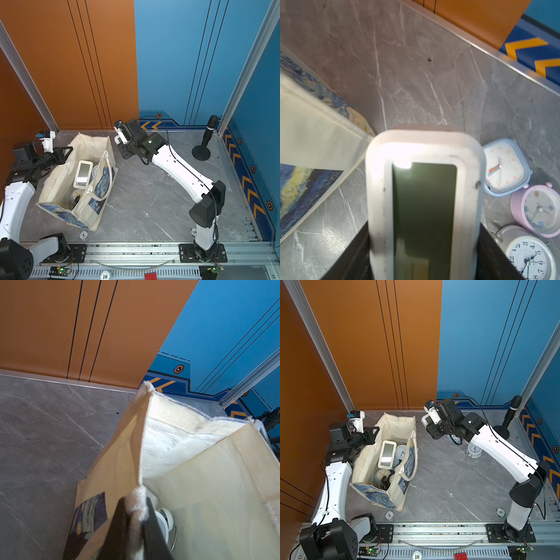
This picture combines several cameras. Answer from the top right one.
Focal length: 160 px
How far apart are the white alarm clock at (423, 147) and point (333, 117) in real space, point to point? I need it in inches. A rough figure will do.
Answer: Roughly 6 in.
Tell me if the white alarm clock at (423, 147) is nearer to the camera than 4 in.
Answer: Yes.
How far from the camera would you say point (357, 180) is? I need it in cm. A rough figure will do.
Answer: Roughly 32 cm.
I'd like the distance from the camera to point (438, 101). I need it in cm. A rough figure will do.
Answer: Roughly 36 cm.
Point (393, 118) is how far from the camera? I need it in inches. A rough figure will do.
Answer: Roughly 14 in.
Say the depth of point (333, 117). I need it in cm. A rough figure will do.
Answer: Roughly 17 cm.
